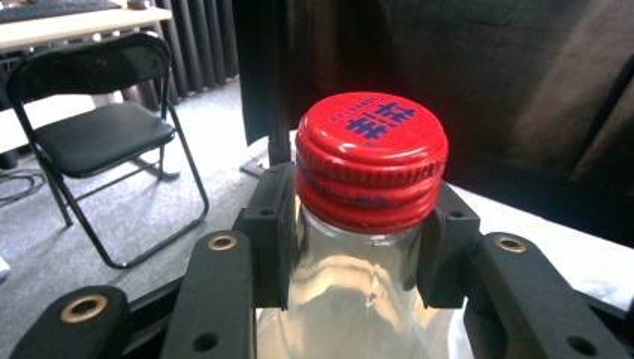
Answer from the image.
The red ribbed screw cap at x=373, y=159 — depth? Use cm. Roughly 6.7 cm from the viewpoint.
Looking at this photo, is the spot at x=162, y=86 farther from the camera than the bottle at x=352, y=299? Yes
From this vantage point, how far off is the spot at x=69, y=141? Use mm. 1057 mm or so.
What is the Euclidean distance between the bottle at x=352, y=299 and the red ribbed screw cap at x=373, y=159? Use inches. About 1.6 in.
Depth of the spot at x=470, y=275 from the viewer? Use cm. About 7.7 cm from the camera.
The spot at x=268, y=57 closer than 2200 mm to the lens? Yes
